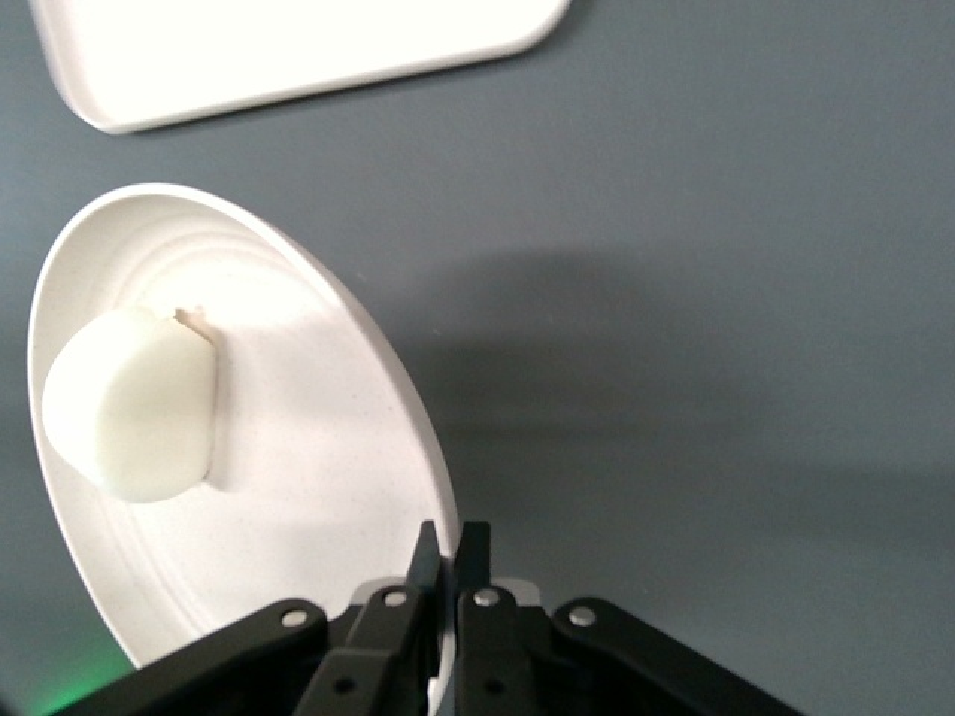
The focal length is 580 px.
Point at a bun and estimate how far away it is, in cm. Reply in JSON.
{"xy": [132, 406], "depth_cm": 17.6}
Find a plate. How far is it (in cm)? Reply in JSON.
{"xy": [299, 463], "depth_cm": 18.4}
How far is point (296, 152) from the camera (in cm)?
30.9
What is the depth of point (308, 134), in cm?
30.4
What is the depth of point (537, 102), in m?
0.263
